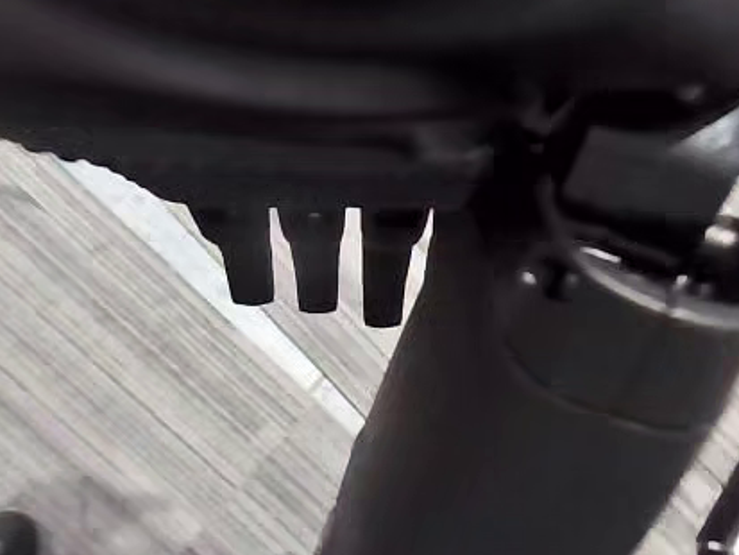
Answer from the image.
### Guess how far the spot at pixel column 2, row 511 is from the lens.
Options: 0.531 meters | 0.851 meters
0.531 meters

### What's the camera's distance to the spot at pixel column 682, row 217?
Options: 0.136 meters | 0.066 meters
0.066 meters

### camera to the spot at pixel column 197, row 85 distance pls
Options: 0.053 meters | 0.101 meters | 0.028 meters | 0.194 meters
0.053 meters

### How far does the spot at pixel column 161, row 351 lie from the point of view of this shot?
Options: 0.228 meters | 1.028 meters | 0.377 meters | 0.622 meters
0.622 meters

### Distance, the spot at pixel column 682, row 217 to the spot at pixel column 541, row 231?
0.016 meters.

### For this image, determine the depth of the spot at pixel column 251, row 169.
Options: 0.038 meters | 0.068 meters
0.068 meters

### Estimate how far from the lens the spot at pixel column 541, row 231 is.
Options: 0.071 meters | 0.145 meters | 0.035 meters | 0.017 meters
0.071 meters

